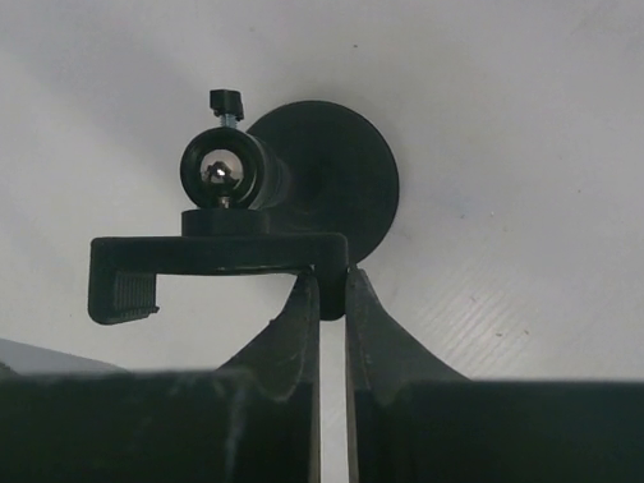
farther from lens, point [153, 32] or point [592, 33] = point [153, 32]
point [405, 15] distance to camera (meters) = 0.315
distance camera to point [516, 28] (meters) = 0.304
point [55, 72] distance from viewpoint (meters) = 0.356
